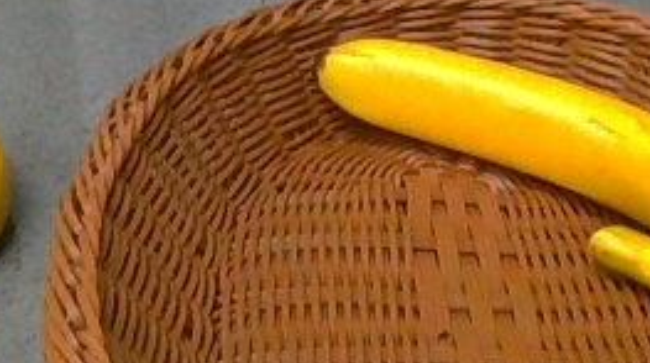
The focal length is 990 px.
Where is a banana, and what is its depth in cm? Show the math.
Location: (542, 124)
Endpoints: (524, 169), (560, 79)
Size in the image = √((560 − 524)² + (169 − 79)²) = 97 px
True size ≈ 3.8 cm
Distance = focal length × true size ÷ size in the image = 990 × 3.8 ÷ 97 = 38.8 cm
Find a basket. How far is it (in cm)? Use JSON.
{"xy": [339, 339], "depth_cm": 32.7}
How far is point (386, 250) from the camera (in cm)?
36.8
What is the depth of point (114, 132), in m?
0.336
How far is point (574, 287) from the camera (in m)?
0.349
